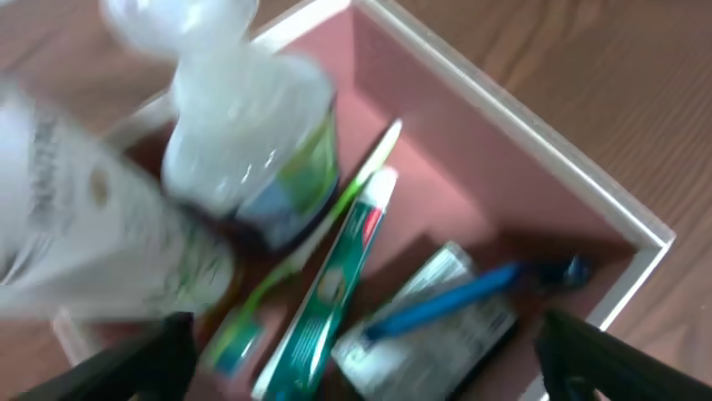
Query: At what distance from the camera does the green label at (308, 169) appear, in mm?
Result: Around 164 millimetres.
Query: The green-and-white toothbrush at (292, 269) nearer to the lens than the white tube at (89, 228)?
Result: No.
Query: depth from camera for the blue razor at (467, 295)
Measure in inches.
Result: Maybe 7.4 inches.
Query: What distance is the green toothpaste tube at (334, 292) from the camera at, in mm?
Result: Its depth is about 201 millimetres.
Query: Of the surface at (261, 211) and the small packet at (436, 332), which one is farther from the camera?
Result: The small packet at (436, 332), by depth.
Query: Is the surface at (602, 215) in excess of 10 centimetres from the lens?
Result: Yes.
